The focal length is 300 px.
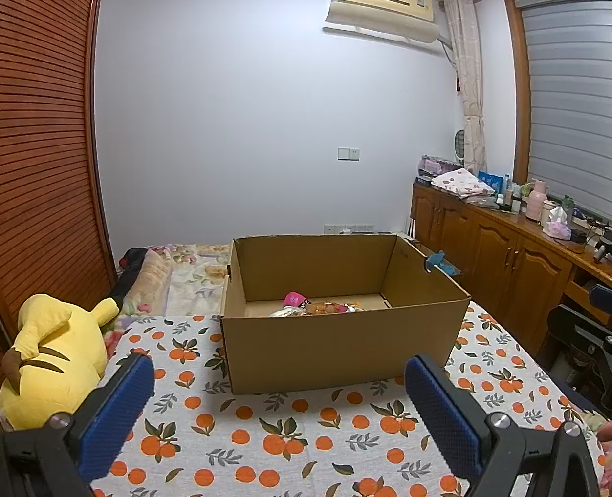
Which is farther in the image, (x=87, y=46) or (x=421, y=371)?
(x=87, y=46)

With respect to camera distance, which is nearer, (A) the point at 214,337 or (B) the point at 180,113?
(A) the point at 214,337

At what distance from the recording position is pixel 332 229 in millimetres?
2373

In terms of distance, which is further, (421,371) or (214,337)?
(214,337)

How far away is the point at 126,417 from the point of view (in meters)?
0.07

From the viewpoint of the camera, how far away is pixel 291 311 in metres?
0.44

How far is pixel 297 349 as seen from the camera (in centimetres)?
31.3

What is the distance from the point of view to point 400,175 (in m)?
2.30

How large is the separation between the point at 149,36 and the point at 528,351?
120.53 inches

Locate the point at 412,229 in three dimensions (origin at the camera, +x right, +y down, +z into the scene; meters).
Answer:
(0.902, -0.166, 2.428)

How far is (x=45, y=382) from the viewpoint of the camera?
33.0 cm

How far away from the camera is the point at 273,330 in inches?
11.70

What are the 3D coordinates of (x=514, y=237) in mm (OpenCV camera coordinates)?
(1116, -81, 1320)

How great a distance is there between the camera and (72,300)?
795 millimetres

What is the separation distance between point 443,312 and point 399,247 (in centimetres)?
21.3

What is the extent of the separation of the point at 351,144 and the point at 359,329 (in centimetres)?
203.7

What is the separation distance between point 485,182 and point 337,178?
3.631 feet

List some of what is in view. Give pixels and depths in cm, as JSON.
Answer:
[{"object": "open cardboard box", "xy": [344, 336], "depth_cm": 31.6}, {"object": "orange-print cloth", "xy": [283, 472], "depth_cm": 23.7}, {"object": "yellow plush toy", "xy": [54, 365], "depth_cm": 37.7}]
